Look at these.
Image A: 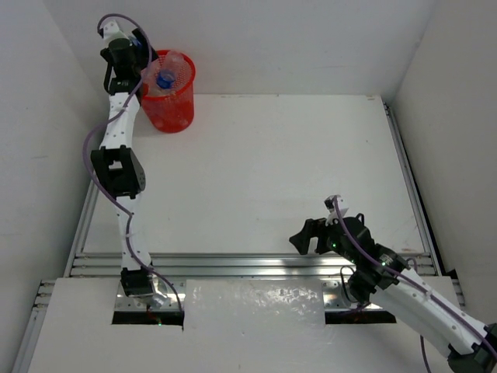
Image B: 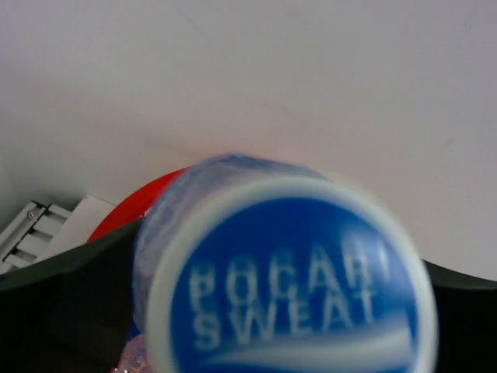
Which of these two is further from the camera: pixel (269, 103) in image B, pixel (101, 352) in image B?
pixel (269, 103) in image B
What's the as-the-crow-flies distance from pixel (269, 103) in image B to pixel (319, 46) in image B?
5.6 cm
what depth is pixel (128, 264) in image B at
12.4 cm
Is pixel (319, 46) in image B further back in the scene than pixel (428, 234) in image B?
no
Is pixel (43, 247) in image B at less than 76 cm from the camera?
yes
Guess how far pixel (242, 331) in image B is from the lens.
6.1 cm
